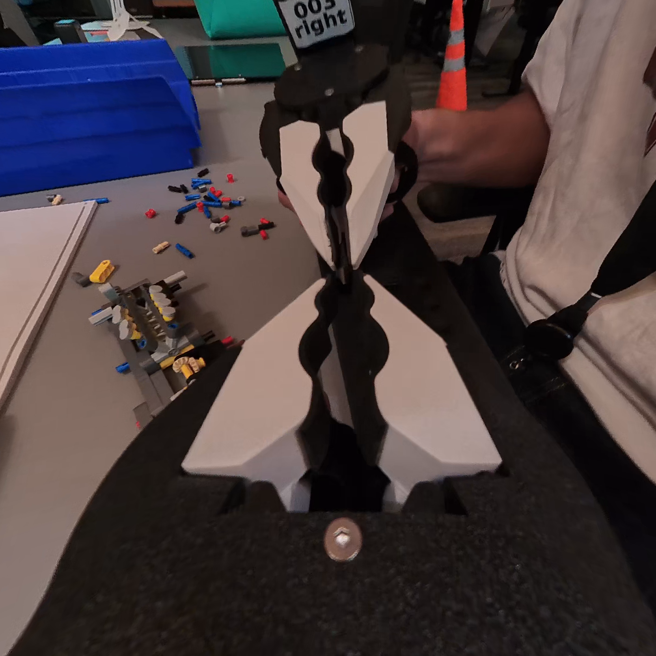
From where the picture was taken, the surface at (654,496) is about 7.9 inches away.
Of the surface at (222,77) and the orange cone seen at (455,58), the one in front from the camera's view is the surface at (222,77).
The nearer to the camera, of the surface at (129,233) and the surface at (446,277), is the surface at (446,277).
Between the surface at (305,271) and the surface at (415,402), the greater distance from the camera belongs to the surface at (305,271).
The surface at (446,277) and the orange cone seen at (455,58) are 81.2 inches apart.
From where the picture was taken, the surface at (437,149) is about 11.3 inches away.
